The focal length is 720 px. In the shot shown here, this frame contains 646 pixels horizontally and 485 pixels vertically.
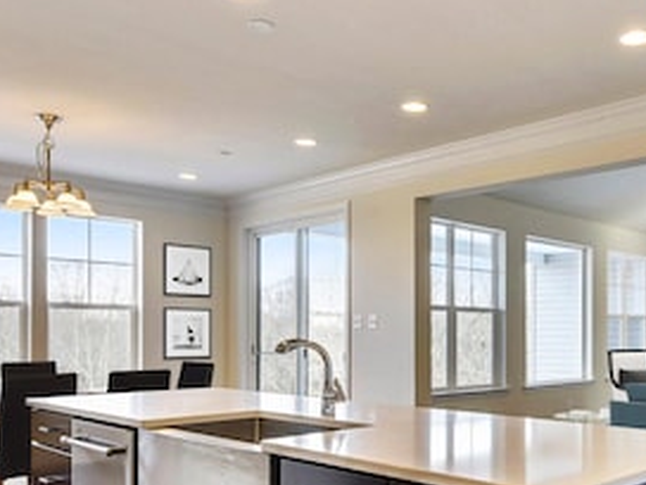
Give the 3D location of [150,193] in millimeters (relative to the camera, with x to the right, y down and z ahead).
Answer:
(-1610, -433, 7531)

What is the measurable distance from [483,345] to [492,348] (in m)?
0.14

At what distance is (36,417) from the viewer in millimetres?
3586

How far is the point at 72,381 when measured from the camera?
5064 millimetres

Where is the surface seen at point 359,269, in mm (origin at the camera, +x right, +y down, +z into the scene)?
(349, 252, 6310)

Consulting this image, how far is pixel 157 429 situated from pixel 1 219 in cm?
466

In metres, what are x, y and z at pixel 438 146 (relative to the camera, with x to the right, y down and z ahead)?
(0.90, -0.72, 5.51)

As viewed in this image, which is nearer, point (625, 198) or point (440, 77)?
point (440, 77)

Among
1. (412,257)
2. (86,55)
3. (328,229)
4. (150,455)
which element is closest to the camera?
(150,455)

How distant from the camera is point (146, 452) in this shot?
2.71 m

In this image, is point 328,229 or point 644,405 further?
point 328,229

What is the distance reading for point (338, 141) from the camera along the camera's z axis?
550cm

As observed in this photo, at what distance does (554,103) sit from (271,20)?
1868 mm

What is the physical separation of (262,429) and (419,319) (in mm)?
2823

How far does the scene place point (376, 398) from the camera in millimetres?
6015

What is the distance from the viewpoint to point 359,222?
6387mm

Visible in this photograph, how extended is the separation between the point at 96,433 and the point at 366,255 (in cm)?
354

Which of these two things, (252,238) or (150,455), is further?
(252,238)

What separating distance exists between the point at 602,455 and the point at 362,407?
145 centimetres

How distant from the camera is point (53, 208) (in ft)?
16.1

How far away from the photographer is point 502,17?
3.26 m

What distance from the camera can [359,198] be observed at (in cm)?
642

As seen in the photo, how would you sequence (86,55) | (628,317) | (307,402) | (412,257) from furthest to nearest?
(628,317) → (412,257) → (86,55) → (307,402)
